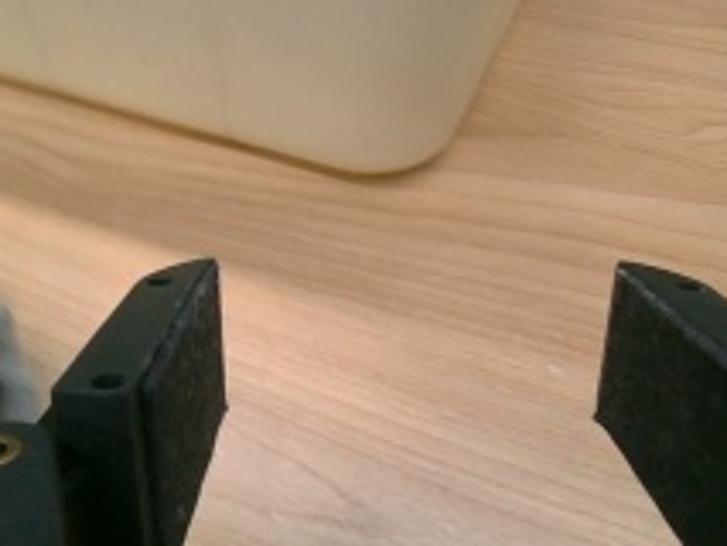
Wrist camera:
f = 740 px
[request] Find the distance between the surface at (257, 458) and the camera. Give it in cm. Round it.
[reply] The camera is separated from the surface at (257, 458) by 14 cm.
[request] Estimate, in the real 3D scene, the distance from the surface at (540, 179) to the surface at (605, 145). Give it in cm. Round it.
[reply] The actual distance between the surface at (540, 179) and the surface at (605, 145) is close to 3 cm.
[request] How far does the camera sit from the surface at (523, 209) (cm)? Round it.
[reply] The scene depth at the surface at (523, 209) is 19 cm.
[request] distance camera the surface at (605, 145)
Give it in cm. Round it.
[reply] The scene depth at the surface at (605, 145) is 21 cm.
